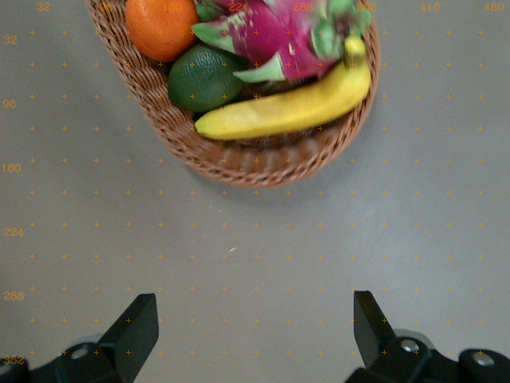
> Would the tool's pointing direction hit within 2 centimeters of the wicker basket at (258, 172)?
Nope.
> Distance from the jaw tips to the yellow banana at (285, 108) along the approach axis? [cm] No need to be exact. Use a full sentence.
Looking down the gripper's axis, the fingertips are behind the yellow banana at (285, 108) by 18 centimeters.
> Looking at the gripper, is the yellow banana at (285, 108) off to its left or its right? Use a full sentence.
To reach the yellow banana at (285, 108), the hand has to go right.
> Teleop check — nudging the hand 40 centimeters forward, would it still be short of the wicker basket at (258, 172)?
Nope.
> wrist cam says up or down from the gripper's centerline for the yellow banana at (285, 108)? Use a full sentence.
In the wrist camera frame, the gripper points at the yellow banana at (285, 108) by going up.
